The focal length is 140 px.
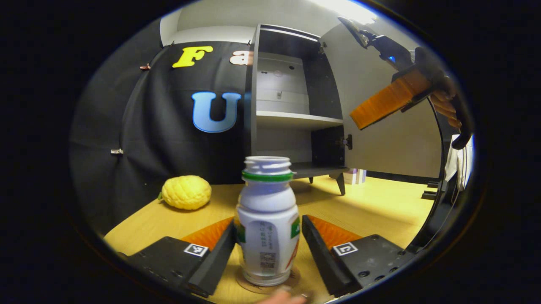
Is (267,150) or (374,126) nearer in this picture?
(374,126)

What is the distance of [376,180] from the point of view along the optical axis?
65.2 cm

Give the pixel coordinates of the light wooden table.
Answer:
(380, 211)

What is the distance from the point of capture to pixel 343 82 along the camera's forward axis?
410 millimetres

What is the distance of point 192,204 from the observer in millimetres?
360

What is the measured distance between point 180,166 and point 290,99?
31.06 inches

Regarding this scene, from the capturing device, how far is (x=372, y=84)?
28.3cm

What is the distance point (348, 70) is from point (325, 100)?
0.709ft

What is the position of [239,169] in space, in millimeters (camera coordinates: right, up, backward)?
(-186, -108, -822)

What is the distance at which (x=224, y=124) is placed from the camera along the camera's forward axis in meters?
0.776

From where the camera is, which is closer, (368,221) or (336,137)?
(368,221)

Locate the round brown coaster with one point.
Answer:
(253, 286)

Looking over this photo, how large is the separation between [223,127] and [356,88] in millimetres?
730

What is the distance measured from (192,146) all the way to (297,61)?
3.077ft

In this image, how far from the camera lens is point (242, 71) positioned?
799 millimetres

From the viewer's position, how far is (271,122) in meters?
0.482

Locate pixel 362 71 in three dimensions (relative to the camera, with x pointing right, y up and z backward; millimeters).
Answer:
(325, 323, -300)

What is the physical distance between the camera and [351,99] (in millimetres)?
395

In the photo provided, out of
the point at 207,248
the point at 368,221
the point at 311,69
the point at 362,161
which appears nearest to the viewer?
the point at 207,248
